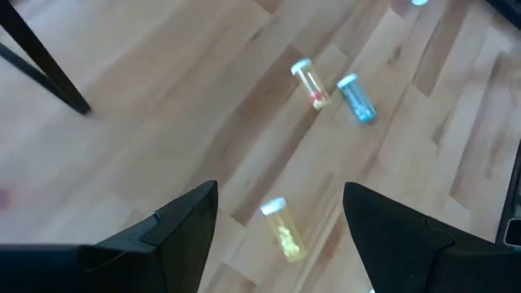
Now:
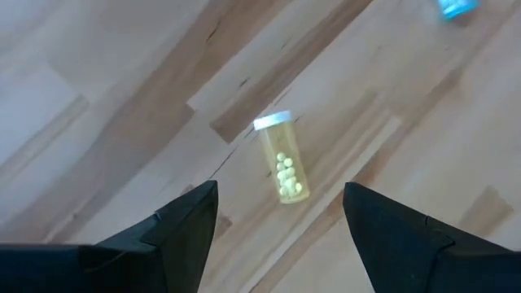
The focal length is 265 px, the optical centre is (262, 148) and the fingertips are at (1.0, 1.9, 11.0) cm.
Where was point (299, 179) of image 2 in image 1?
[296, 243]
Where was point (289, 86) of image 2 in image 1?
[276, 182]
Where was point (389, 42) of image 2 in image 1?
[332, 141]
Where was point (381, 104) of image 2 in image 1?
[336, 181]
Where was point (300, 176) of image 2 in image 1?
[297, 240]
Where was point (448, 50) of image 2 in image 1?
[367, 140]
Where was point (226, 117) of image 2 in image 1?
[240, 208]
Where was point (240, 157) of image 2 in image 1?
[254, 234]
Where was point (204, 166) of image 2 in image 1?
[230, 246]
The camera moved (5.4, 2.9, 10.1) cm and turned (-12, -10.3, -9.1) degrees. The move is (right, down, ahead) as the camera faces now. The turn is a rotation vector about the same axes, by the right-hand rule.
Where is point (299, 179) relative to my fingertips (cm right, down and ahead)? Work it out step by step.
Match in image 1: (296, 243)
Lens distortion: small
Without the rotation = (296, 243) rotated by (12, 10.3, 9.1) degrees = (332, 194)
Disparity in x = 332 − 299 = 33 px
Pixels from centre = 332 − 262 = 70 px
Depth = (focal length × move right − pixels from centre × move ahead) / disparity = (265 × 5.4 − 70 × 10.1) / 33 = (1431 − 707) / 33 = 724 / 33 = 21.9 cm
Right of the camera = (x − centre x) × depth / focal length = (299 − 262) × 21.9 / 265 = 3.1 cm
Down from the camera = (y − centre y) × depth / focal length = (179 − 148) × 21.9 / 265 = 2.6 cm
From the fingertips = (right, down, depth) − fingertips = (3.1, 2.6, 21.9) − (1.0, 1.9, 11.0) = (2.1, 0.7, 10.9) cm
Would closing now pinch that exact spot? no
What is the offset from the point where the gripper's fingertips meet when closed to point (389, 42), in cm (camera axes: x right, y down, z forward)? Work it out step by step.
Match in image 1: (332, 141)
Lens distortion: small
Without the rotation = (332, 141) rotated by (12, 10.3, 9.1) degrees = (393, 98)
Disparity in y = 98 − 42 = 56 px
Pixels from centre = 98 − 148 = -50 px
Depth = (focal length × move down − pixels from centre × move ahead) / disparity = (265 × 2.9 − (-50) × 10.1) / 56 = (768.5 − (-505)) / 56 = 1273.5 / 56 = 22.7 cm
Right of the camera ≈ 11.1 cm
Down from the camera ≈ -9.2 cm
From the fingertips = (right, down, depth) − fingertips = (11.1, -9.2, 22.7) − (1.0, 1.9, 11.0) = (10.1, -11.1, 11.7) cm
Would closing now pinch that exact spot? no
